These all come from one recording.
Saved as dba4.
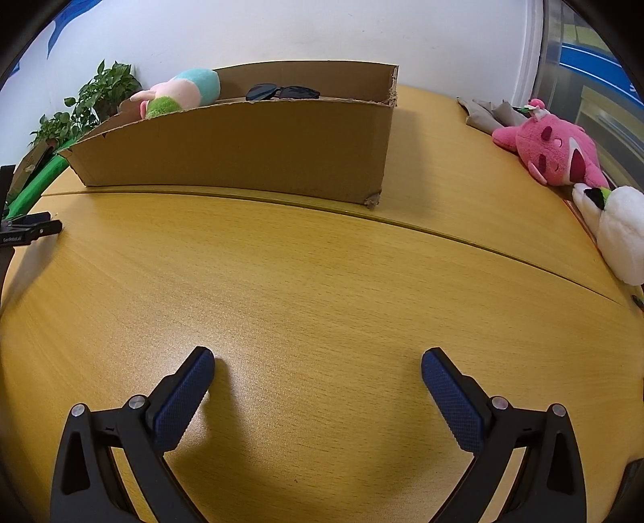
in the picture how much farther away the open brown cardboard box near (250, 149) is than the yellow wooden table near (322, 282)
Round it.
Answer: approximately 2cm
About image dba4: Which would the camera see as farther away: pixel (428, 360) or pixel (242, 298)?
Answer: pixel (242, 298)
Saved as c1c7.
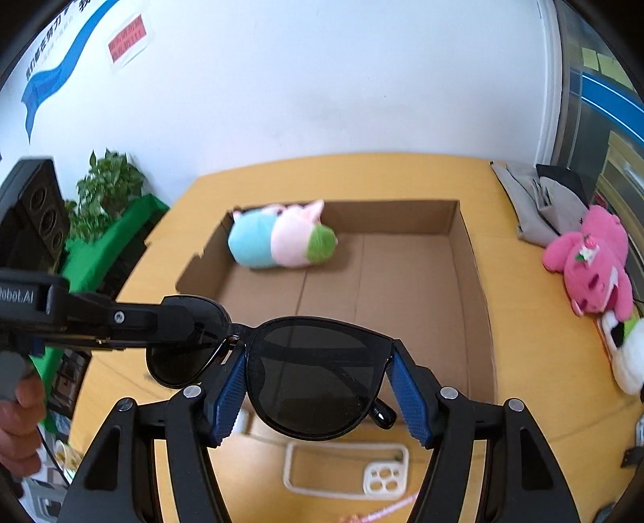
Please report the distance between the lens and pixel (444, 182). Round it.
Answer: approximately 54cm
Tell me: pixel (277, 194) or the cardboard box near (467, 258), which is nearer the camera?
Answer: the cardboard box near (467, 258)
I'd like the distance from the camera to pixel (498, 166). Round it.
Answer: approximately 53cm
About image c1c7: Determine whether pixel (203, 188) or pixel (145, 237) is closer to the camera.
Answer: pixel (203, 188)
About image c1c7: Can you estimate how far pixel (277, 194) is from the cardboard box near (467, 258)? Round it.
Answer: approximately 49cm
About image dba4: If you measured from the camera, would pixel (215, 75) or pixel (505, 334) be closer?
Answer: pixel (505, 334)
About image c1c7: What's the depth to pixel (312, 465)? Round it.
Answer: approximately 24cm
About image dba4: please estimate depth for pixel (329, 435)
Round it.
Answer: approximately 8cm
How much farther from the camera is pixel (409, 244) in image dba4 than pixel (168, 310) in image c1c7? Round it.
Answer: 5cm
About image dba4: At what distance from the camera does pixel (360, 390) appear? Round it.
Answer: approximately 9cm
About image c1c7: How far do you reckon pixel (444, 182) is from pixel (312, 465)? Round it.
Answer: approximately 65cm
